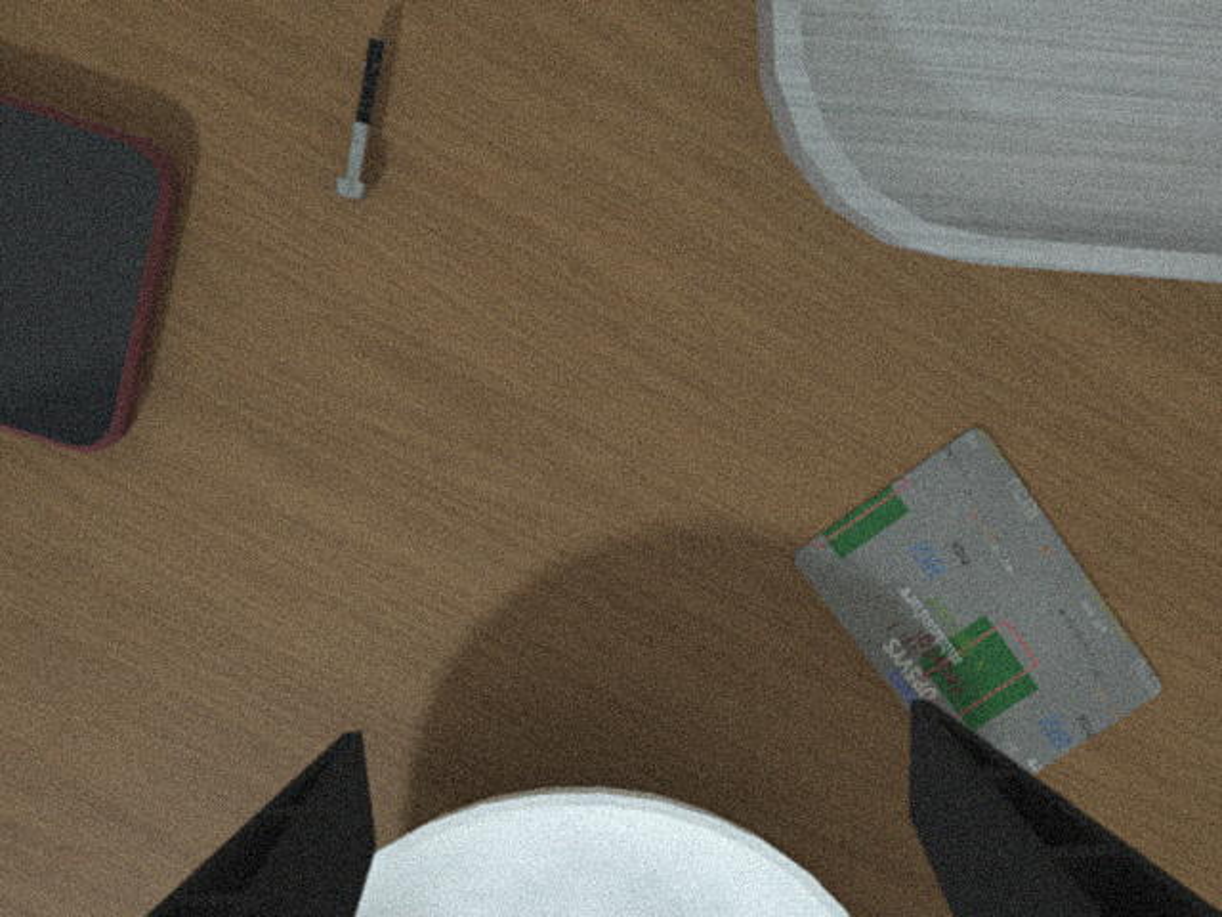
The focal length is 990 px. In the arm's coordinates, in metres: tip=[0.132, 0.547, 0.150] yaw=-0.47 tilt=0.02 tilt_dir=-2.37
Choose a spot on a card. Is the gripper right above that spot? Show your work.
Card: at (978, 606)
Spot straight below the gripper: (627, 524)
Offset right in the picture ≈ 0.084 m
Offset up in the picture ≈ -0.026 m
Picture right, in the arm's axes = (cos(yaw), sin(yaw)) = (cos(-0.47), sin(-0.47)) = (0.892, -0.453)
Picture up, in the arm's axes = (-sin(yaw), cos(yaw)) = (0.453, 0.892)
Move = offset right * picture right + offset up * picture up = 0.084 * (0.892, -0.453) + (-0.026) * (0.453, 0.892) = (0.063, -0.061) m
Goal = tip + move = (0.132, 0.547) + (0.063, -0.061) = (0.195, 0.486) m
Distance to move = sqrt(0.063^2 + (-0.061)^2) = 0.088 m
Lined up (within 0.02 m)? 0.088 >= 0.02, so no
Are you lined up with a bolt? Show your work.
Bolt: at (361, 127)
Spot straight below the gripper: (627, 524)
Offset right in the picture ≈ -0.052 m
Offset up in the picture ≈ 0.094 m
Picture right, in the arm's axes = (cos(yaw), sin(yaw)) = (cos(-0.47), sin(-0.47)) = (0.892, -0.453)
Picture up, in the arm's axes = (-sin(yaw), cos(yaw)) = (0.453, 0.892)
Move = offset right * picture right + offset up * picture up = -0.052 * (0.892, -0.453) + 0.094 * (0.453, 0.892) = (-0.004, 0.107) m
Goal = tip + move = (0.132, 0.547) + (-0.004, 0.107) = (0.128, 0.654) m
Distance to move = sqrt((-0.004)^2 + 0.107^2) = 0.107 m
Lined up (within 0.02 m)? 0.107 >= 0.02, so no
